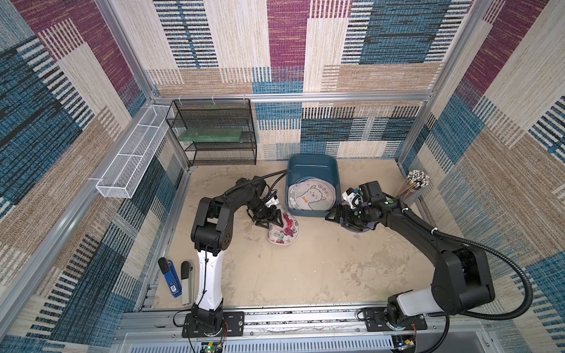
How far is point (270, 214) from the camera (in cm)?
87.7
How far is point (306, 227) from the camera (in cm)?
97.9
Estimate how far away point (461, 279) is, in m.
0.434
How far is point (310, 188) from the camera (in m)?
1.069
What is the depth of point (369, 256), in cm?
89.8
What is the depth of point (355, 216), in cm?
75.8
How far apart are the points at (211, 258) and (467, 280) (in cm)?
58.3
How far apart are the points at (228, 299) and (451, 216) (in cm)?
92.3
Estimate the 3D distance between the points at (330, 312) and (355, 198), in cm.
41.5
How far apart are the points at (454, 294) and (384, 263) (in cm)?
46.5
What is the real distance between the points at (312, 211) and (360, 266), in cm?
29.4
